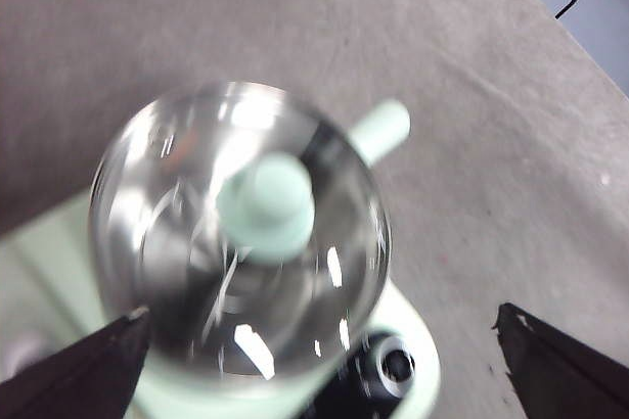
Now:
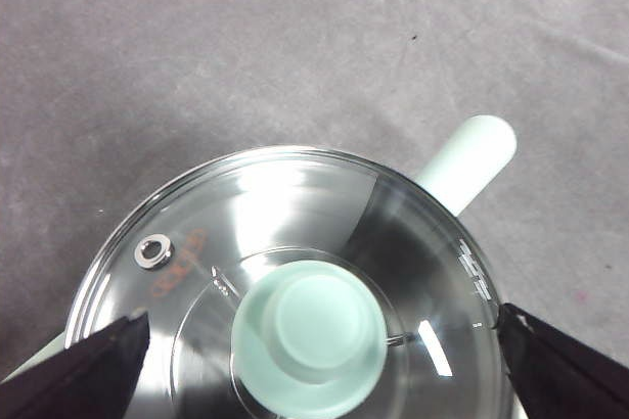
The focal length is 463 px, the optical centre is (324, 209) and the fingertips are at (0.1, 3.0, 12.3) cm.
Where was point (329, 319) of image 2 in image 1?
[286, 187]
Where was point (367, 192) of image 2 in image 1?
[309, 136]
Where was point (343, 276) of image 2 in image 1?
[295, 168]
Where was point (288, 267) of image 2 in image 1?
[260, 159]
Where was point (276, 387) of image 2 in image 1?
[243, 231]
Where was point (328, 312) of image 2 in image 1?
[285, 183]
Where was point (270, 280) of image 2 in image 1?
[246, 167]
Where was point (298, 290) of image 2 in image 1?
[268, 168]
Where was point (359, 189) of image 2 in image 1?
[303, 132]
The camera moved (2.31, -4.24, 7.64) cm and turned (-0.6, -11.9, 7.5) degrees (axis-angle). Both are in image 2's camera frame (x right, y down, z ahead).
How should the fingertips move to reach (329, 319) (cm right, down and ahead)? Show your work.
Match in image 1: (286, 187)
Lens distortion: small
With the camera's turn undone = (286, 187) rotated by (0.6, 11.9, -7.5) degrees = (379, 181)
Parallax in y = 181 - 319 = -138 px
Pixels from centre = 181 - 209 = -28 px
Depth = (focal length · move down - pixels from centre · move ahead) / parallax = (463 · (-4.24) - (-28) · 7.64) / (-138) = (-1963.12 - (-213.92)) / (-138) = -1749.2 / (-138) = 12.7 cm
Right of the camera = (x - centre x) · depth / focal length = (329 - 324) · 12.7 / 463 = 0.1 cm
Down from the camera = (y - centre y) · depth / focal length = (319 - 209) · 12.7 / 463 = 3.0 cm
From the fingertips = (right, down, depth) - fingertips = (0.1, 3.0, 12.7) - (0.1, 3.0, 12.3) = (0.0, 0.0, 0.4) cm
Would closing now pinch that exact spot? yes
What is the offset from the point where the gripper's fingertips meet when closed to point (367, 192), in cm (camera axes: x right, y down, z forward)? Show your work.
Match in image 1: (309, 136)
Lens distortion: small
With the camera's turn undone = (309, 136) rotated by (0.6, 11.9, -7.5) degrees = (396, 126)
Parallax in y = 126 - 192 = -66 px
Pixels from centre = 126 - 209 = -83 px
Depth = (focal length · move down - pixels from centre · move ahead) / parallax = (463 · (-4.24) - (-83) · 7.64) / (-66) = (-1963.12 - (-634.12)) / (-66) = -1329 / (-66) = 20.1 cm
Right of the camera = (x - centre x) · depth / focal length = (367 - 324) · 20.1 / 463 = 1.9 cm
Down from the camera = (y - centre y) · depth / focal length = (192 - 209) · 20.1 / 463 = -0.7 cm
From the fingertips = (right, down, depth) - fingertips = (1.9, -0.7, 20.1) - (0.1, 3.0, 12.3) = (1.8, -3.7, 7.8) cm
Would closing now pinch that exact spot? no
